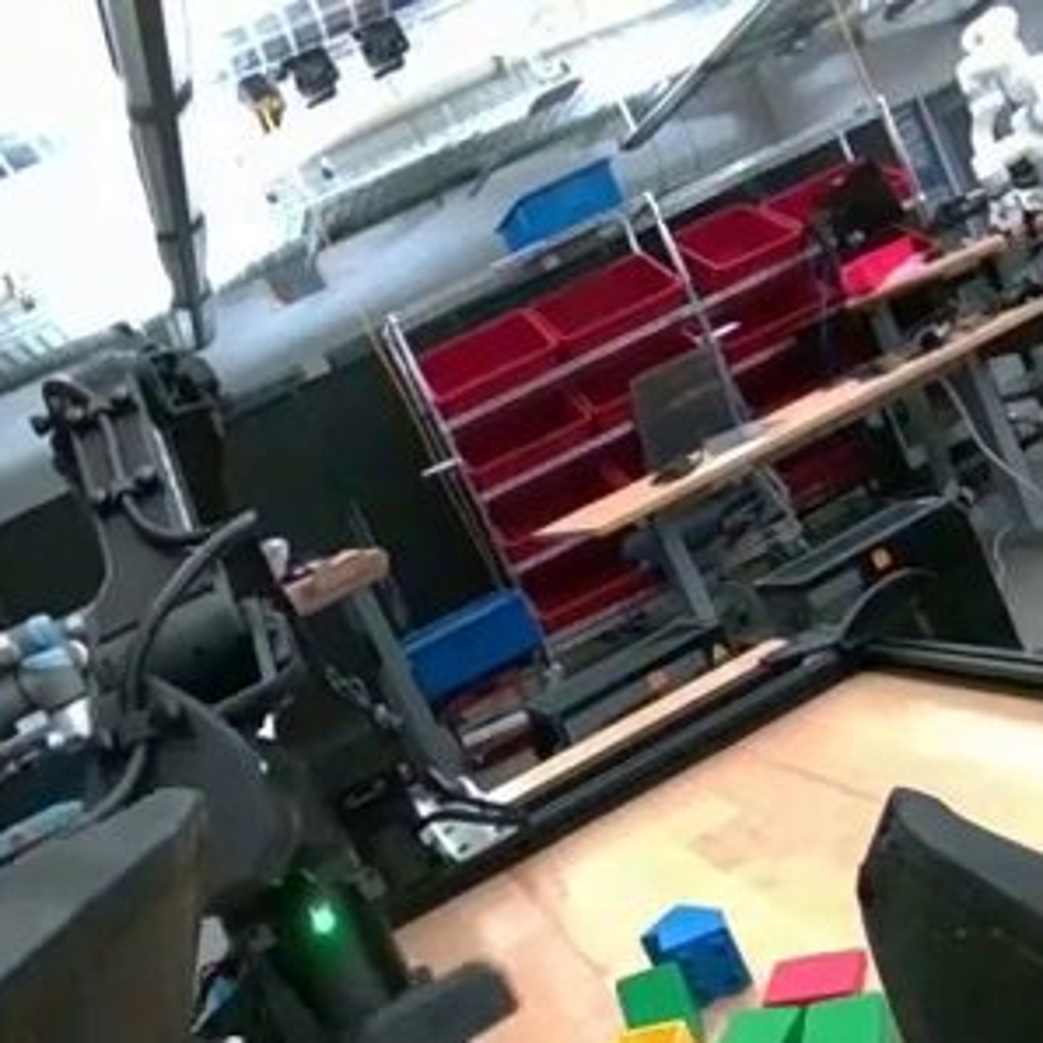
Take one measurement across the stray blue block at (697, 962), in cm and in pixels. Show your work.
Real size ≈ 4.4 cm
Edges: (672, 908), (715, 1000)
Size in pixels = sqrt((715 - 672)^2 + (1000 - 908)^2) = 102 px
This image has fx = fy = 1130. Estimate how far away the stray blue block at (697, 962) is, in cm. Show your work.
Depth = focal length * real size / size in pixels = 1130 * 4.4 / 102 = 48.7 cm
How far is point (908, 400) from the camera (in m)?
3.943
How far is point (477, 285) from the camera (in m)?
4.693
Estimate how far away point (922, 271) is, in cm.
366.7
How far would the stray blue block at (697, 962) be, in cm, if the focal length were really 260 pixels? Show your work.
Depth = focal length * real size / size in pixels = 260 * 4.4 / 102 = 11.2 cm
